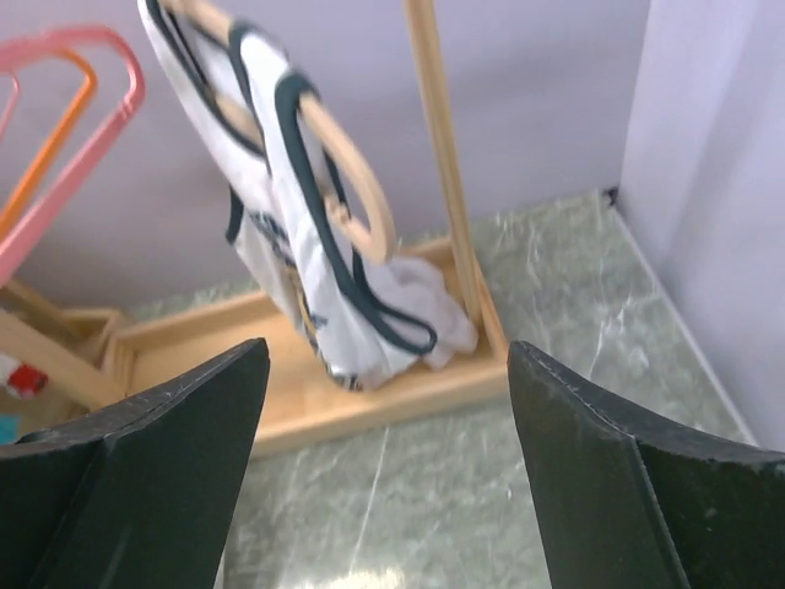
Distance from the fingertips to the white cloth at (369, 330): 293 millimetres.
